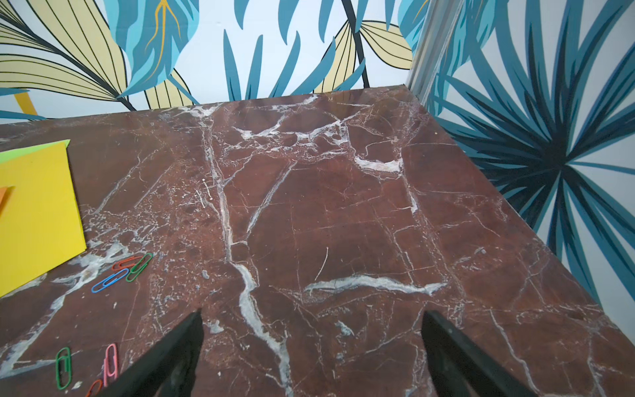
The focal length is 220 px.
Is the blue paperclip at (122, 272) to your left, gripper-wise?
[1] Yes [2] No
[1]
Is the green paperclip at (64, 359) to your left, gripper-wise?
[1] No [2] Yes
[2]
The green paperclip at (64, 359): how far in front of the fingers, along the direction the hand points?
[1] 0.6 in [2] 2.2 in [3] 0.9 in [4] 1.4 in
[4]
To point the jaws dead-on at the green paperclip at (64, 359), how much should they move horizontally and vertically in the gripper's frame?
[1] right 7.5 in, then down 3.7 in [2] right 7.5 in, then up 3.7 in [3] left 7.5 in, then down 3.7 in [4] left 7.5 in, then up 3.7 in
[3]
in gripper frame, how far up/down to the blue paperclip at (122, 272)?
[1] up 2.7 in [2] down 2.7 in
[2]
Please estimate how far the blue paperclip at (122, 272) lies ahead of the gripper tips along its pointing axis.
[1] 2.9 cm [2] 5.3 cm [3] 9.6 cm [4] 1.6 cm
[3]
